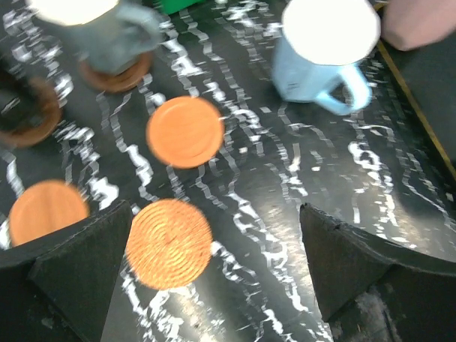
Q: which way does the wooden coaster at <168, 248> need to move to get to the handle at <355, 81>? left or right?
a. right
b. left
A: a.
Q: do the fingertips undershoot the handle when the gripper goes 10in forward?
a. No
b. Yes
A: a.
Q: With respect to the handle, does the wooden coaster at <168, 248> appear down or up in the frame?
a. down
b. up
A: a.
